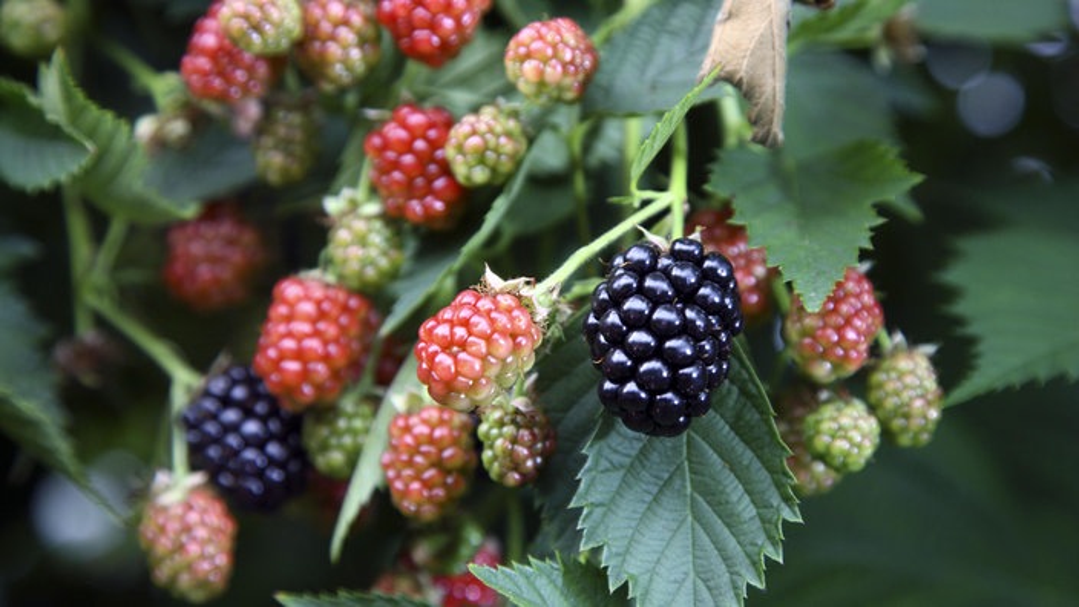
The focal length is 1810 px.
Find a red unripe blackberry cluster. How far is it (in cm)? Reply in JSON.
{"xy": [313, 341], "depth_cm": 27.7}
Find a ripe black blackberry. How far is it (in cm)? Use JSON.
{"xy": [662, 333], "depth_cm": 24.2}
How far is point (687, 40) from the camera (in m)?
0.28
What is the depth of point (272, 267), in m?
0.34
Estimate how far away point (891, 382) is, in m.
0.27
